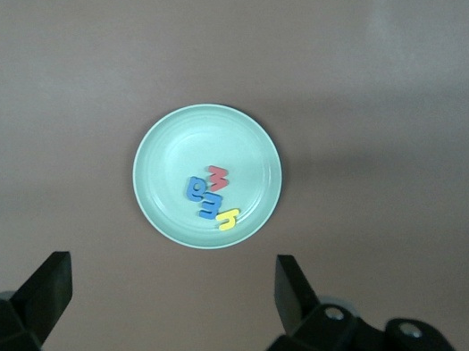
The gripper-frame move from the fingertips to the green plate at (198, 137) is 1.3 cm right, 3.9 cm up and 32.0 cm forward.
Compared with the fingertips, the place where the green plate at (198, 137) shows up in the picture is higher.
